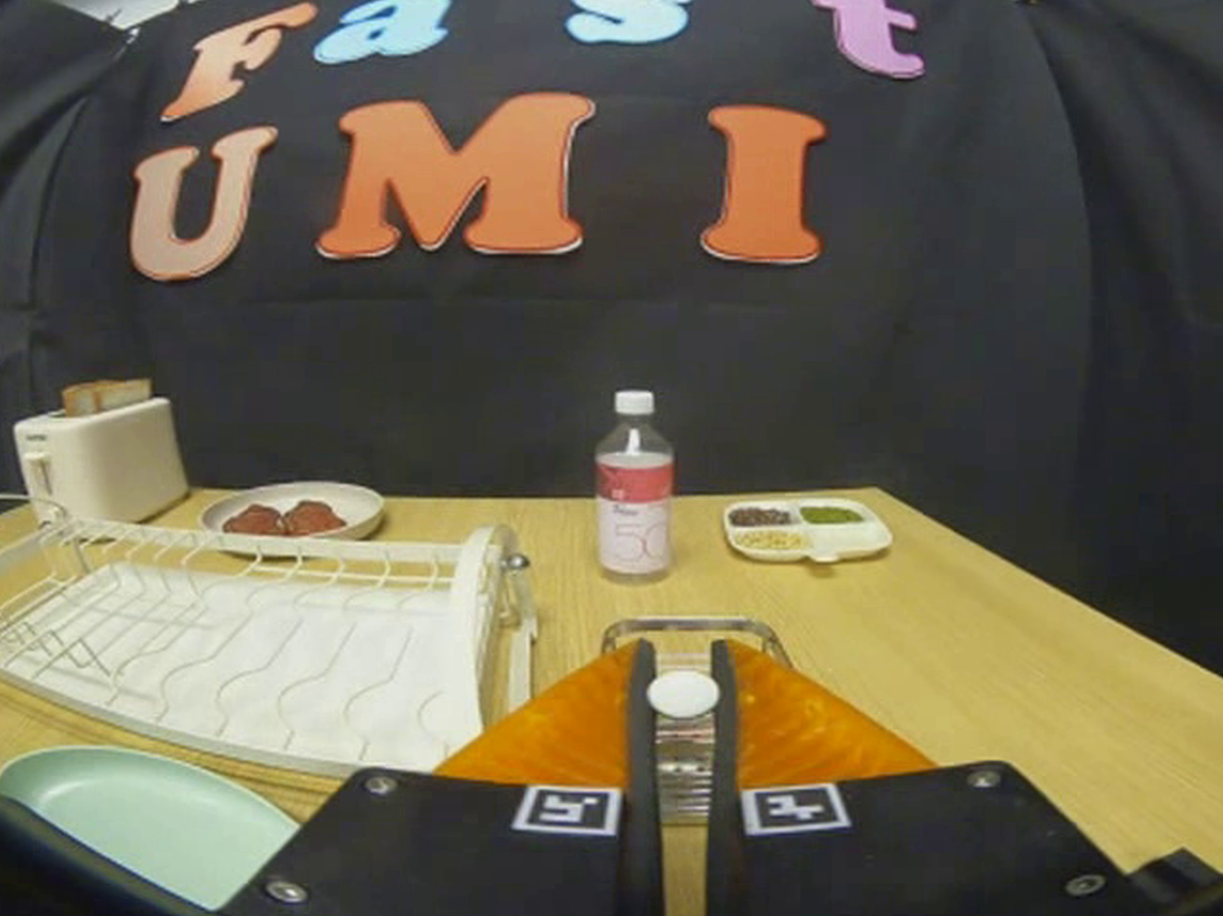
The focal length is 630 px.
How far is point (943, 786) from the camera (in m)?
0.068
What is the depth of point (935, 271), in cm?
74.3
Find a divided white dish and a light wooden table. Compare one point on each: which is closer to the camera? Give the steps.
Divided white dish: at (807, 529), depth ≈ 57.7 cm
Light wooden table: at (1051, 676), depth ≈ 32.3 cm
Comparison: 32.3 < 57.7
Closer to the camera: light wooden table
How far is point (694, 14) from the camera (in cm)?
65.7
